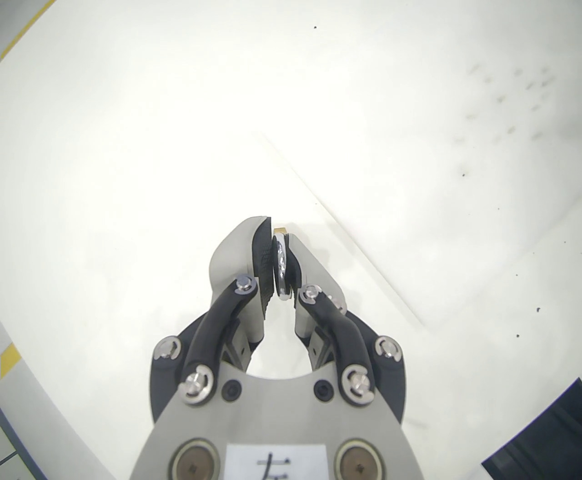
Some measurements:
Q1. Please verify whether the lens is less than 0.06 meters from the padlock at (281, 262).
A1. no

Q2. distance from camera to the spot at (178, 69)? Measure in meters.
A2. approximately 0.169 meters

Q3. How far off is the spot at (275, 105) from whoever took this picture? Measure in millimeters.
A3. approximately 163 millimeters

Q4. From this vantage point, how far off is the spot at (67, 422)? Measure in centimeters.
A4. approximately 18.8 centimeters

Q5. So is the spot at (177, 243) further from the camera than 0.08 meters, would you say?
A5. yes

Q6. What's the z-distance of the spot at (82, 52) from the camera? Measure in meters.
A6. approximately 0.174 meters

